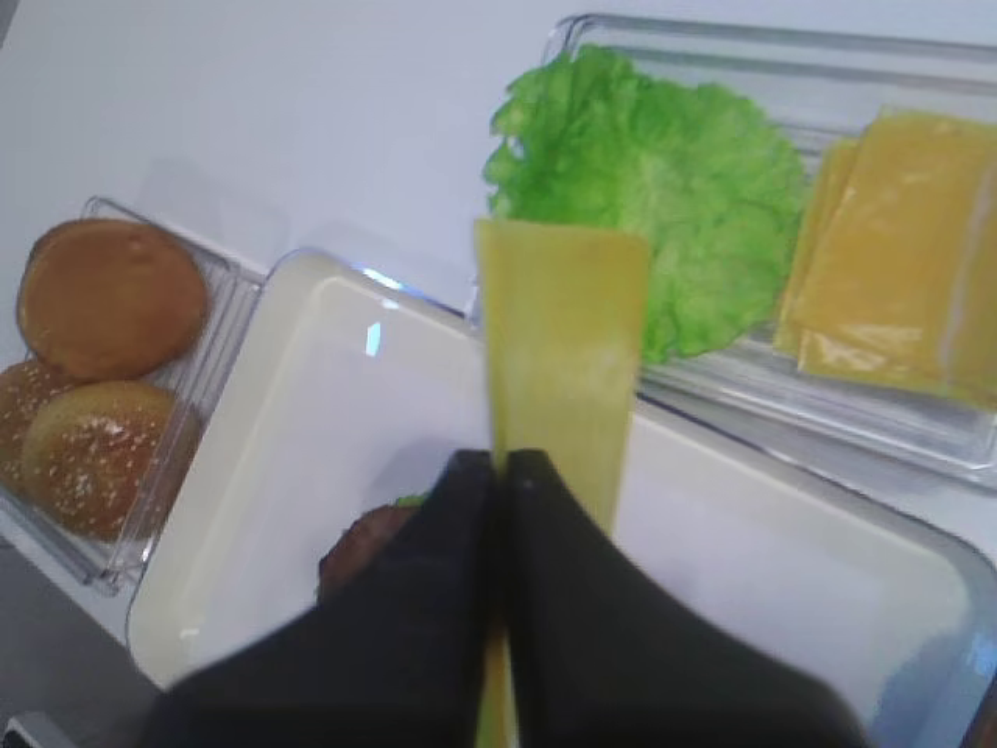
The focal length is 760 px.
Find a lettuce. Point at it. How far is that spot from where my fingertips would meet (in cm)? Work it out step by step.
Where the fingertips would meet: pixel (499, 506), depth ≈ 12.2 cm
Lettuce: pixel (611, 147), depth ≈ 31.6 cm
Ahead = object depth - fingertip depth = 31.6 - 12.2 = 19.4 cm
Right of the fingertips ≈ 4.6 cm
Down from the fingertips ≈ -10.9 cm
Distance = √(ahead² + right² + down²) = √(19.4² + 4.6² + (-10.9)²) = 22.7 cm
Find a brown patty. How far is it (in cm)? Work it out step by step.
Pixel: (112, 299)
Edges: (112, 220), (112, 377)
Apparent span = 377 - 220 = 157 px
True span ≈ 8.9 cm
Distance = focal length × true span / apparent span = 760 × 8.9 / 157 = 43.1 cm
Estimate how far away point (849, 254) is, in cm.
27.6
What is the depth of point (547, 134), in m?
0.291
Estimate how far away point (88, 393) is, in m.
0.427
